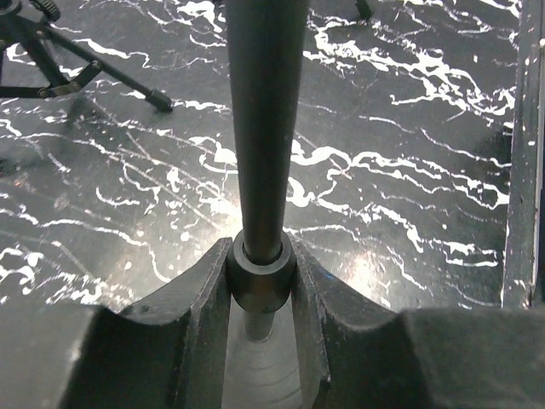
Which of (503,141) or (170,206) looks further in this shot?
(503,141)

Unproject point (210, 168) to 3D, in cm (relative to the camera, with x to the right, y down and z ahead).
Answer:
(-4.9, -3.4, 29.4)

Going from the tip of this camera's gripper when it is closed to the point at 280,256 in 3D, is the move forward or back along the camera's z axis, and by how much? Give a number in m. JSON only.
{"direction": "back", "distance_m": 0.033}

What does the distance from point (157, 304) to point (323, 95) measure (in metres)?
0.297

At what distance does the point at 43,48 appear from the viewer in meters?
0.257

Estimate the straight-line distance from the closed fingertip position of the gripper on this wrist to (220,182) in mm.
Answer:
150

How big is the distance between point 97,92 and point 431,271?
342 millimetres

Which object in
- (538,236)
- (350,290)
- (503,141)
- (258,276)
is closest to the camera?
(350,290)

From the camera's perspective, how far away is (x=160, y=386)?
0.038 meters

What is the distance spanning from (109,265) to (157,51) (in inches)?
8.72

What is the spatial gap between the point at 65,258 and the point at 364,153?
0.269 meters

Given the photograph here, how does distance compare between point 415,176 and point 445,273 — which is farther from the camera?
point 415,176

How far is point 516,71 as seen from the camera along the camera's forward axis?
1.164 feet

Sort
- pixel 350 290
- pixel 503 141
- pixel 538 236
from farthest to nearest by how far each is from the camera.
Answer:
pixel 503 141 > pixel 538 236 > pixel 350 290

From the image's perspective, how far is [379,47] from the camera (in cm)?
35.8

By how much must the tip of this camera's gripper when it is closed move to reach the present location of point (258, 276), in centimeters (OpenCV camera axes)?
(-0.1, 0.4, -4.2)

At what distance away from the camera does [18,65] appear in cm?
32.6

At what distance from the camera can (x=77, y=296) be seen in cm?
24.9

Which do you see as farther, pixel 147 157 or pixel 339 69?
pixel 339 69

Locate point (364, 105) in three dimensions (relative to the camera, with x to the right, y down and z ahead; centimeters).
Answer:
(9.7, -10.1, 32.8)

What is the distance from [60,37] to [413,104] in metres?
0.314

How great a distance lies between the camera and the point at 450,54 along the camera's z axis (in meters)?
0.359

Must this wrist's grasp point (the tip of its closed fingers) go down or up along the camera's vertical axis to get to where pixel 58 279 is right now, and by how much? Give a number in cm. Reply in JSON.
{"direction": "down", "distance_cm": 3.7}

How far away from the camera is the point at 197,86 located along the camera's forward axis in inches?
12.86

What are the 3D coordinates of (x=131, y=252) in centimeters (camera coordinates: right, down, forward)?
(-10.7, 3.6, 26.3)

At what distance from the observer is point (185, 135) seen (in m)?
0.305

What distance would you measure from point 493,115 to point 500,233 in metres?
0.127
